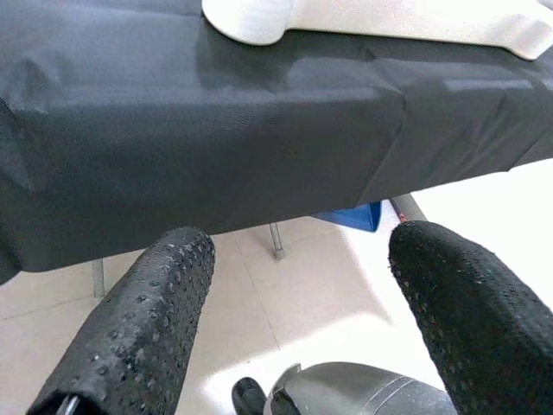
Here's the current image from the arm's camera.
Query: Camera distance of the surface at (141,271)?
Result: 7.1 cm
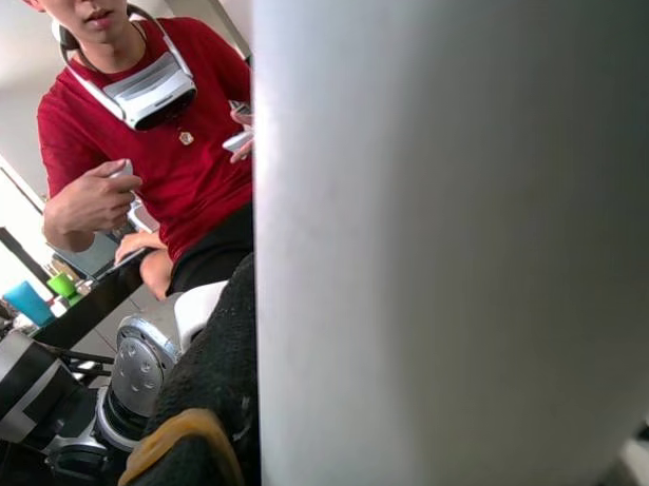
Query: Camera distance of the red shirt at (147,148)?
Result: 96.5 cm
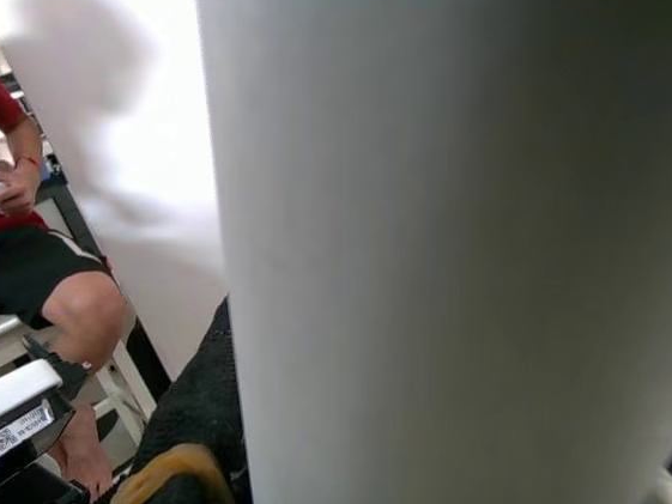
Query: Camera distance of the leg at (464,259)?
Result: 3.8 cm
